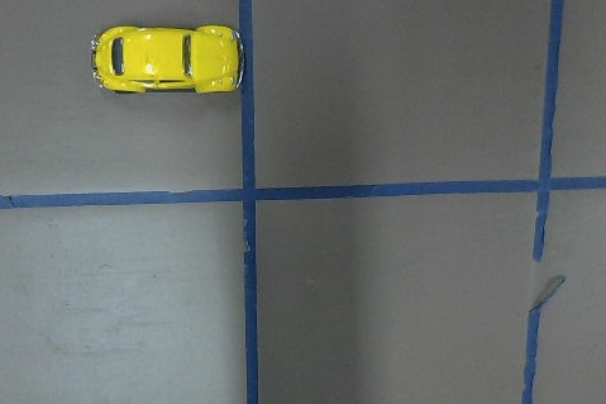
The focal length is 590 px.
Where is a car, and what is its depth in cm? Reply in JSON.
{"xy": [133, 61], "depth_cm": 42.9}
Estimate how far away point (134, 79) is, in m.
0.433
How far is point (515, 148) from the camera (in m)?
0.475
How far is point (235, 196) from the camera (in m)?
0.476
